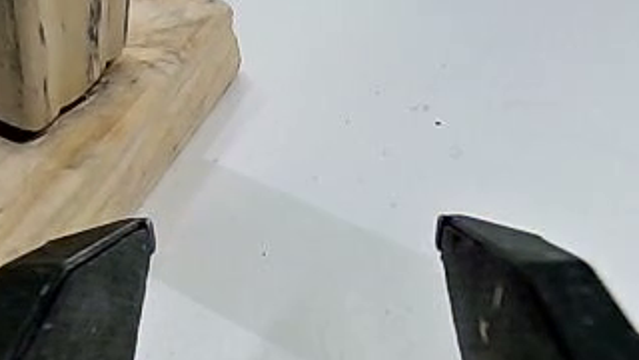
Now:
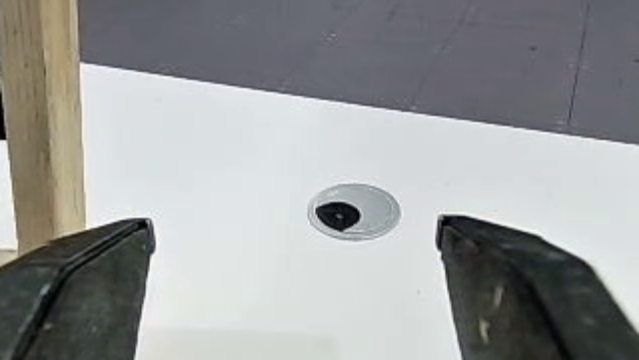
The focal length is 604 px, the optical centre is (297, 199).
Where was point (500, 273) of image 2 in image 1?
on the gripper
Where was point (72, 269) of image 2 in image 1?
on the gripper
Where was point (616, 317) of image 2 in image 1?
on the gripper
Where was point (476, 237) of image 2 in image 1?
on the gripper
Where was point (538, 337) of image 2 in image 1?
on the gripper
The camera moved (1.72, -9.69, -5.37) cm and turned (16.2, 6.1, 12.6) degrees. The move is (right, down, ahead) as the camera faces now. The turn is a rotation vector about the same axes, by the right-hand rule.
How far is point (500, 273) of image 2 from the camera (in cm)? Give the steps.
Match in image 1: it moves with the camera, so can't triangulate
Estimated depth ~ 7.4 cm
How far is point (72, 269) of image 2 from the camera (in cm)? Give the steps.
Match in image 1: it moves with the camera, so can't triangulate
Estimated depth ~ 7.1 cm
